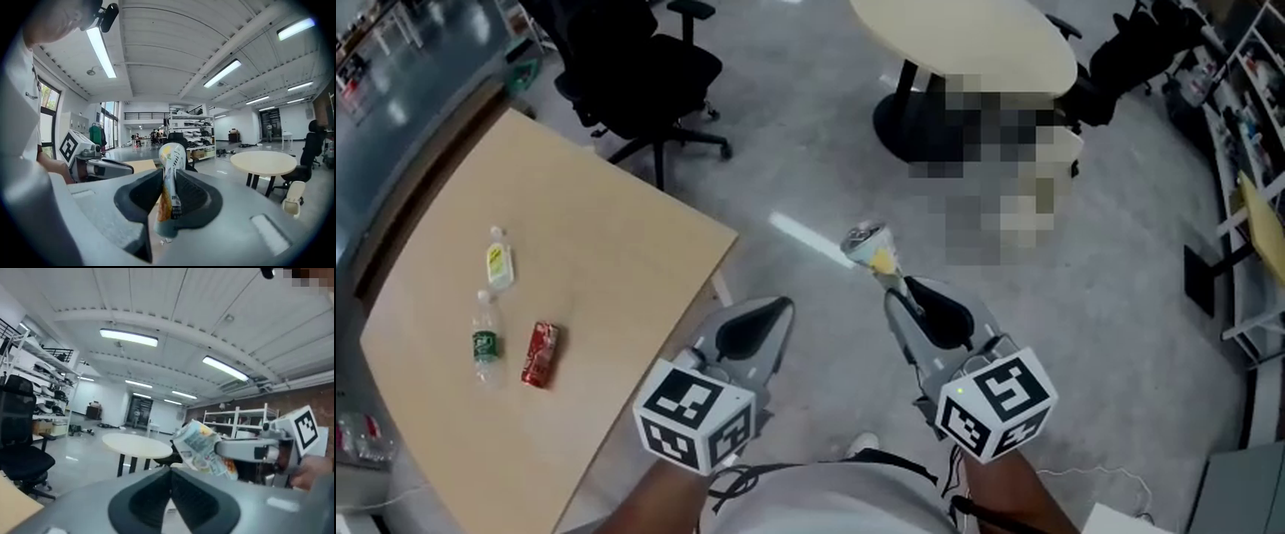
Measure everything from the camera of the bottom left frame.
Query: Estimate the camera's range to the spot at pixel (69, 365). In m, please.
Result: Roughly 2.538 metres.
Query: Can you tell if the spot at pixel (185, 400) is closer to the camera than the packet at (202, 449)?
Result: No.
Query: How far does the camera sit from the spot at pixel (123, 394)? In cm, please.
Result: Roughly 462.8 centimetres.
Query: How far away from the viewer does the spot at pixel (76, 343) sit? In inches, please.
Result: Roughly 95.5 inches.
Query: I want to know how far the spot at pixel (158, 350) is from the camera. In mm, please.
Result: Roughly 2708 millimetres.
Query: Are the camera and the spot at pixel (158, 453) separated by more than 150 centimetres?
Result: No.
